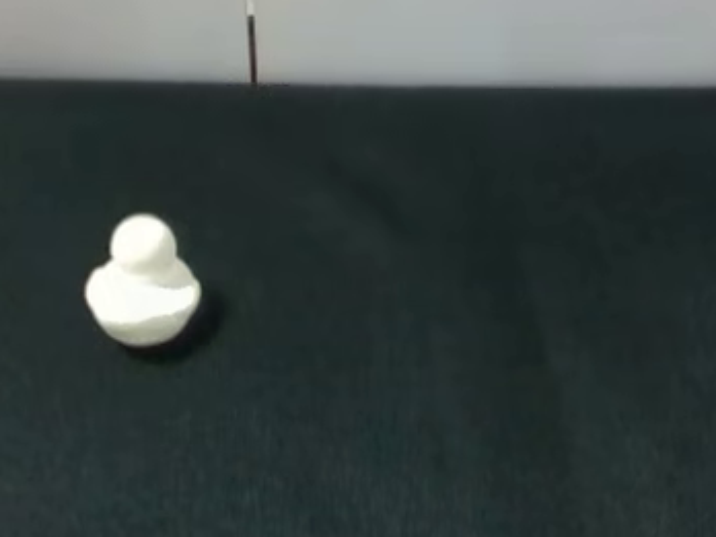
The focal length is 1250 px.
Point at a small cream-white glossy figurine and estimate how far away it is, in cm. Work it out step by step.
Location: (145, 293)
Opposite edges: (113, 237), (167, 341)
Span in the image = √((167 − 113)² + (341 − 237)²) = 117 px
True span ≈ 4.7 cm
Depth = focal length × true span ÷ span in the image = 1250 × 4.7 ÷ 117 = 50.2 cm
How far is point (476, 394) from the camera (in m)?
0.516
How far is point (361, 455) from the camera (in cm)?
49.0
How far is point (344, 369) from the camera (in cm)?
52.0
